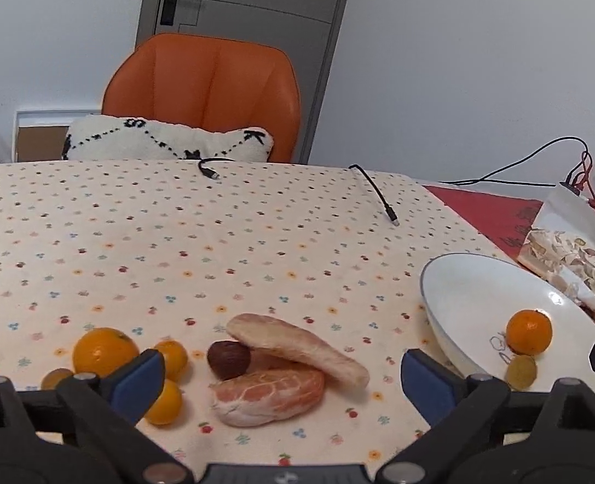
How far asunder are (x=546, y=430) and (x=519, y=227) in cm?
66.6

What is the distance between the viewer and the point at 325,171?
2.030 ft

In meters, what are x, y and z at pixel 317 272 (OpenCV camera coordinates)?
(0.017, 0.027, 0.361)

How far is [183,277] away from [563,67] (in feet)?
3.353

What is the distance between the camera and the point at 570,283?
40.5cm

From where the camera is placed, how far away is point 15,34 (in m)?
1.152

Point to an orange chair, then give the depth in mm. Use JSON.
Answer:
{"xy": [202, 95], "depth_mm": 934}

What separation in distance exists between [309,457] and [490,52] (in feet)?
3.914

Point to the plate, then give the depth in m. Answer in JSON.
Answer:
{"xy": [459, 292], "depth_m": 0.352}

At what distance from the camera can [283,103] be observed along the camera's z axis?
2.930ft

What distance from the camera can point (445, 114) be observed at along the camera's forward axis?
1.197 m

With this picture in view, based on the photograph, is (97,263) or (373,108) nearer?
(97,263)

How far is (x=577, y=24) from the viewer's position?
737 millimetres

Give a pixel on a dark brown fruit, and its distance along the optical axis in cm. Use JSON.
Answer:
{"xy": [229, 359], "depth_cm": 22.7}

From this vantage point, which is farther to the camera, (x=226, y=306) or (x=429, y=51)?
(x=429, y=51)

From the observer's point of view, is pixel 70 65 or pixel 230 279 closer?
pixel 230 279

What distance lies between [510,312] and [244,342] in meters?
0.271

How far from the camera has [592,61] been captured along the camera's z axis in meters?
0.722

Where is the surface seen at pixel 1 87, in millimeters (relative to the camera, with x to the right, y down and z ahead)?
(-1172, -634, 1228)

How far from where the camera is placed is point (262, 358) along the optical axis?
25.6cm
